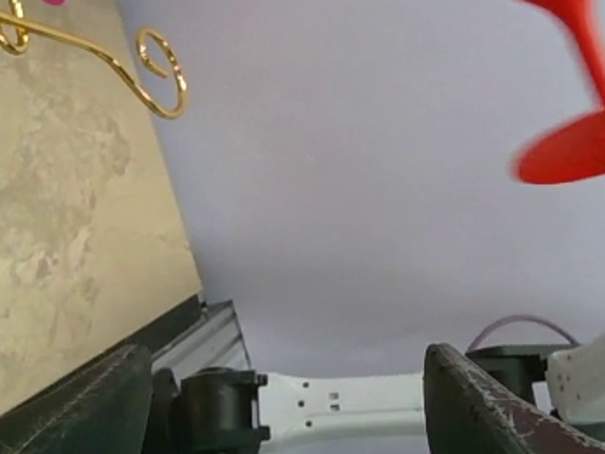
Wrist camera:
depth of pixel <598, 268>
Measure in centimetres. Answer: It's 76.8 centimetres away.
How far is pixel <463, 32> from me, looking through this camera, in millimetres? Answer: Around 766 millimetres.
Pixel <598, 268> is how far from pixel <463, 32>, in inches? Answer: Around 12.3 inches, point to point.
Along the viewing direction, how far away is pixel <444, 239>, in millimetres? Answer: Roughly 818 millimetres.
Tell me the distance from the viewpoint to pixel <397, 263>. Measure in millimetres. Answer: The camera is 843 millimetres from pixel <397, 263>.
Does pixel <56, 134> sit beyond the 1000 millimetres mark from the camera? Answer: no
